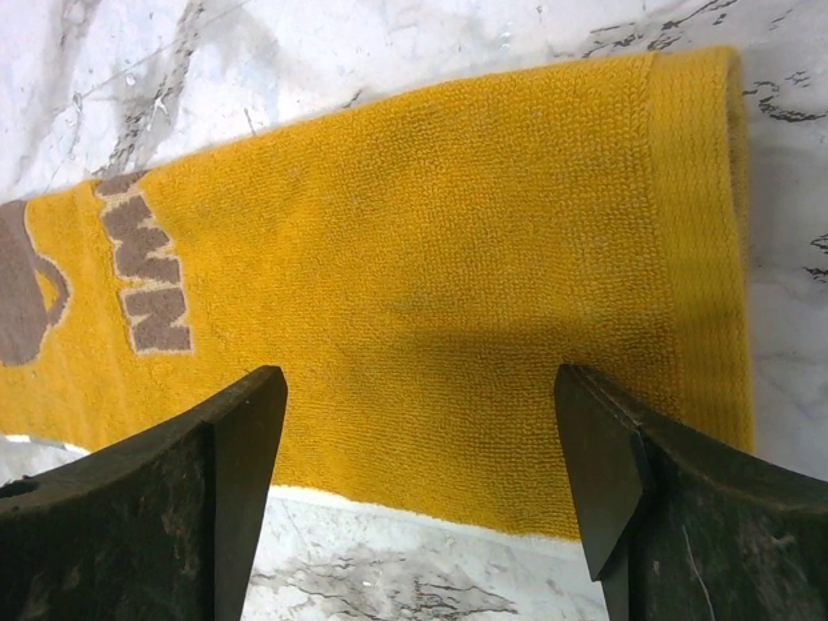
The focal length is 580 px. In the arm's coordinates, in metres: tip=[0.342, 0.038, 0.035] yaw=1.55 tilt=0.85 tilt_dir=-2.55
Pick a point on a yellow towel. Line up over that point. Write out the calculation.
Yellow towel: at (474, 233)
Spot straight below the gripper: (451, 361)
Error right in the image: about 0.008 m
Error up in the image: about 0.036 m
Image right, in the arm's axes = (cos(yaw), sin(yaw)) = (cos(1.55), sin(1.55)) = (0.021, 1.000)
Image up, in the arm's axes = (-sin(yaw), cos(yaw)) = (-1.000, 0.021)
Move = error right * image right + error up * image up = 0.008 * (0.021, 1.000) + 0.036 * (-1.000, 0.021) = (-0.036, 0.009) m
Target = tip + move = (0.342, 0.038) + (-0.036, 0.009) = (0.306, 0.047) m
Distance to move = sqrt((-0.036)^2 + 0.009^2) = 0.037 m
Lined up to begin with (within 0.02 m)? 0.037 >= 0.02, so no
